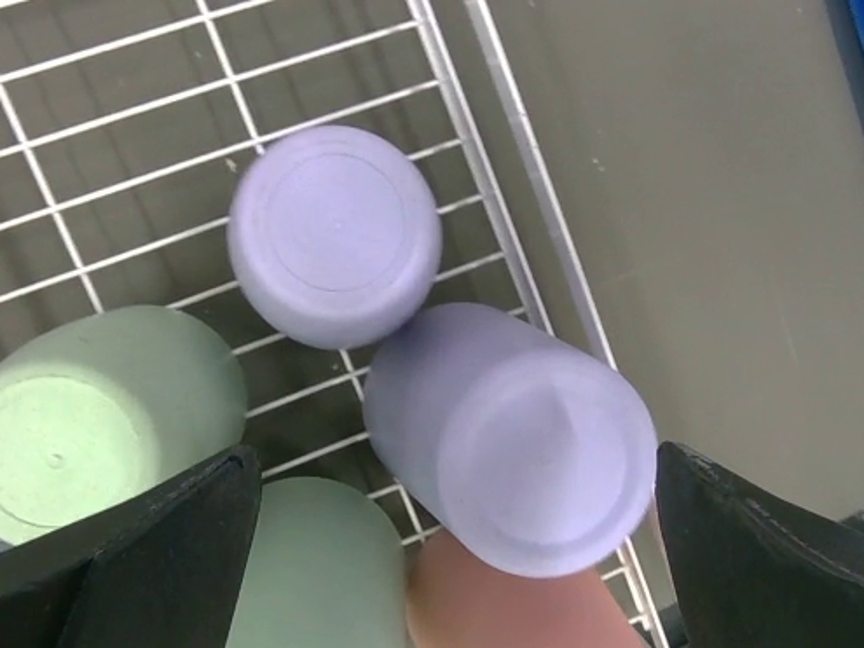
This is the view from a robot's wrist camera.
If the picture were gradually cropped from its left side, which of the green cup located at x=117, y=399 or the lilac cup located at x=514, y=434 would survive longer? Answer: the lilac cup
To carry something from the lilac cup located at x=514, y=434 over to the green cup located at x=117, y=399, which direction in the camera image does the arm travel, right or left? Answer: left
To slide the dish rack located at x=82, y=102 away from the centre of the photo, which side of it should I push, right or left? Answer: right
